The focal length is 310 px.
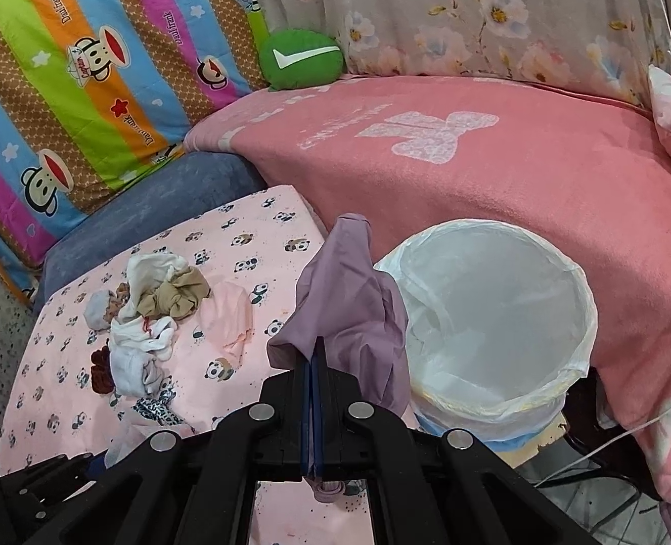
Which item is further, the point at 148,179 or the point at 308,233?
the point at 148,179

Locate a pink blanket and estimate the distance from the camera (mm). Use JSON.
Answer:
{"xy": [487, 157], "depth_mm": 419}

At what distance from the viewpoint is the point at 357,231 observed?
0.518 ft

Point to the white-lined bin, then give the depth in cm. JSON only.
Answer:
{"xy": [492, 319], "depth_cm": 42.5}

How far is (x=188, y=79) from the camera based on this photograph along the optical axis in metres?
0.90

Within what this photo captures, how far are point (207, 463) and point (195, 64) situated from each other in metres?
1.26

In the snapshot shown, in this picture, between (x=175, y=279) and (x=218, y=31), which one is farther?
(x=218, y=31)

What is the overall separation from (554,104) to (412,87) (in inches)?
16.51

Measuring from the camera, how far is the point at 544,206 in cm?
32.0

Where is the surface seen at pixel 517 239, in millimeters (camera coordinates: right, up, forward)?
(223, 40, 337)

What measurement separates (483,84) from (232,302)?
87.9 cm

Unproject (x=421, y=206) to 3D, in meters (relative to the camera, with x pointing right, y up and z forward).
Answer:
(0.128, 0.098, 0.446)

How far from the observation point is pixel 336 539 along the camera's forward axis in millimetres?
164

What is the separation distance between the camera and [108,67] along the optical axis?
25.53 inches

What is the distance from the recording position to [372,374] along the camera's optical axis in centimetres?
13.0

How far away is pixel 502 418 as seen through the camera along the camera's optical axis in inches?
7.56

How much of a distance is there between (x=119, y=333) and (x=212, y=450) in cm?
36.7

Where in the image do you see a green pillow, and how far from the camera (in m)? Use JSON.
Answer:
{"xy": [302, 59], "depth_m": 1.052}

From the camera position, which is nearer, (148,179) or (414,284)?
(414,284)

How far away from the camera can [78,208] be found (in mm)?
783

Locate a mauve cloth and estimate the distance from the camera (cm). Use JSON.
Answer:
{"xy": [350, 304], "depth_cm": 13.9}
